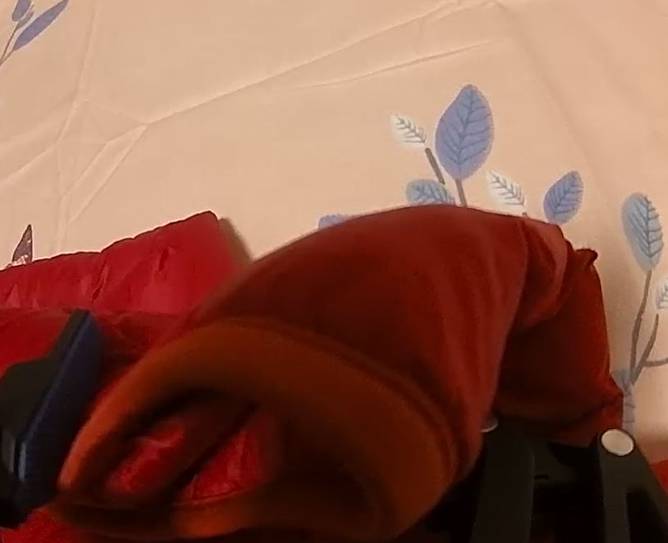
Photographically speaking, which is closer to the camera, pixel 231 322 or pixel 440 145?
pixel 231 322

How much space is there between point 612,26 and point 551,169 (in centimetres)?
8.6

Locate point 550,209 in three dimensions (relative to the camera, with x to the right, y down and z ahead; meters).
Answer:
(0.079, -0.019, 0.169)

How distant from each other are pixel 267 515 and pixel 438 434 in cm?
3.1

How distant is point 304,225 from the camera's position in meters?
0.196

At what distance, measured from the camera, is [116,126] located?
9.90 inches

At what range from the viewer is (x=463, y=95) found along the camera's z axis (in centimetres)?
19.7

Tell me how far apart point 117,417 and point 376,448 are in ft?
0.142

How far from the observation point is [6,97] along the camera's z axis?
30.5 cm

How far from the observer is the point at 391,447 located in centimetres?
7.1

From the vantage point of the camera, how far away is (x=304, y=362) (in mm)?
74

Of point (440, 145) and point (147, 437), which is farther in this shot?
point (440, 145)

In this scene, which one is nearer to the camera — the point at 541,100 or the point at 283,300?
the point at 283,300

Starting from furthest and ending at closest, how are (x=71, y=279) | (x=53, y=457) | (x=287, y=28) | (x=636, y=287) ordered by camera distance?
1. (x=287, y=28)
2. (x=71, y=279)
3. (x=636, y=287)
4. (x=53, y=457)

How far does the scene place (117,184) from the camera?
23.4 cm

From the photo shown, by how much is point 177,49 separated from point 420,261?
24.1 cm

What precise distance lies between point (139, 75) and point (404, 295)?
25.0cm

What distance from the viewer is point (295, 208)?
0.200 m

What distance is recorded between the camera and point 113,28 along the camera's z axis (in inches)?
11.53

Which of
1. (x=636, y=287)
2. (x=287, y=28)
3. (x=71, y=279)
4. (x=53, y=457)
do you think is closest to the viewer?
(x=53, y=457)

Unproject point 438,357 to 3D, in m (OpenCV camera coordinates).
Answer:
(0.017, 0.014, 0.080)

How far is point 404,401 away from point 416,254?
0.026 meters

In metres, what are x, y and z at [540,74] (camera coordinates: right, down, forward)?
(0.091, -0.078, 0.189)
